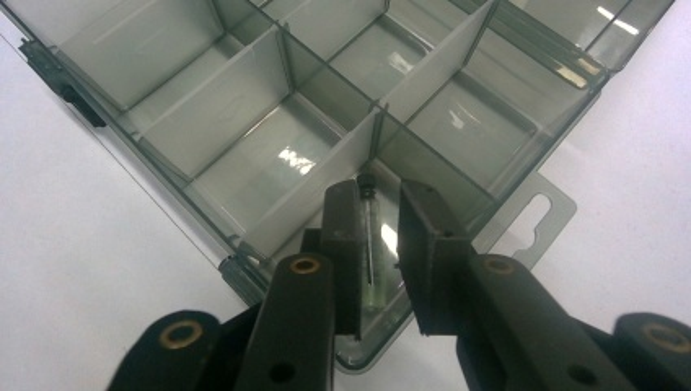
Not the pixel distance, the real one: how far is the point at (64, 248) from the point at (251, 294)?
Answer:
approx 3.8 inches
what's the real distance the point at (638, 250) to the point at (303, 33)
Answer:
Roughly 6.4 inches.
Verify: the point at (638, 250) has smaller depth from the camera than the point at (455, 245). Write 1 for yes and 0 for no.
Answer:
0
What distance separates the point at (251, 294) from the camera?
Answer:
Looks like 4.1 inches.
